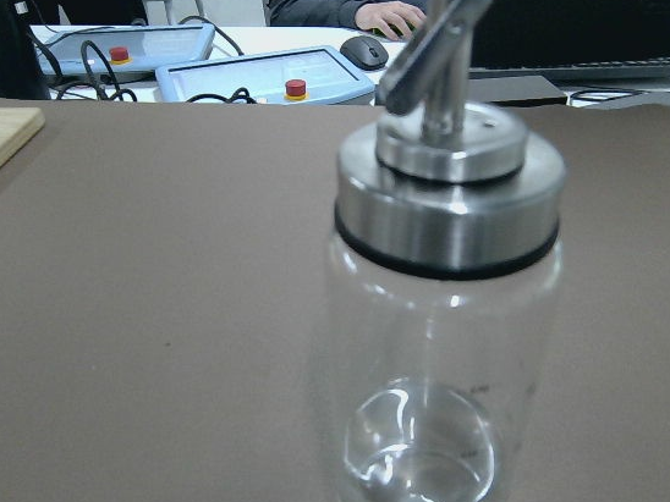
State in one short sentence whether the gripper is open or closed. I can't tell, because the gripper's fingers aren't clearly visible in the photo.
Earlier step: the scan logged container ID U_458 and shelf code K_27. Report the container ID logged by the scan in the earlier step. U_458
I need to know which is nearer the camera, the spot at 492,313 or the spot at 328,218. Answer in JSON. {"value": "spot at 492,313"}
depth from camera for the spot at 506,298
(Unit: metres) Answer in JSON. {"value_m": 0.129}
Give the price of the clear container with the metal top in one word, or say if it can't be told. Unknown
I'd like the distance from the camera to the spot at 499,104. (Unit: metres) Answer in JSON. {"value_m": 0.681}
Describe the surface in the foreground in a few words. A plain brown tabletop
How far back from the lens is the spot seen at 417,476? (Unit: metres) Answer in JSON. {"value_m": 0.165}
